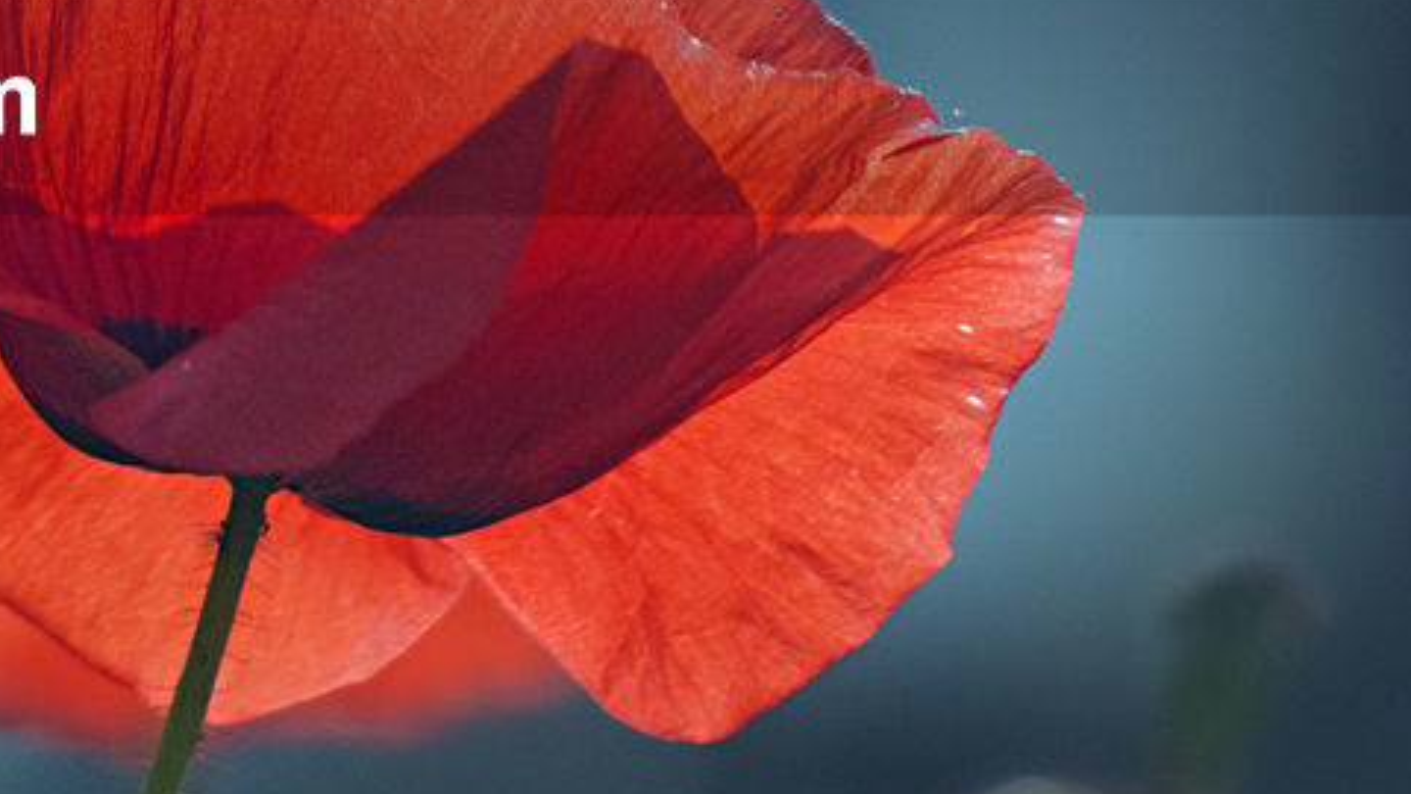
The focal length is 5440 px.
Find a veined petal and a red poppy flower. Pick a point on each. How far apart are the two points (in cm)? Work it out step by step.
Veined petal: pixel (803, 469), depth ≈ 28.8 cm
Red poppy flower: pixel (386, 260), depth ≈ 26.6 cm
Difference in the image plane ≈ 2.6 cm
Depth difference = 28.8 - 26.6 = 2.2 cm
Distance = sqrt(difference in the image plane^2 + depth difference^2) = sqrt(2.6^2 + 2.2^2) = 3.4 cm
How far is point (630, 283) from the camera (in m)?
0.273
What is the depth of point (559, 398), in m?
0.276
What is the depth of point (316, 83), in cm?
27.8
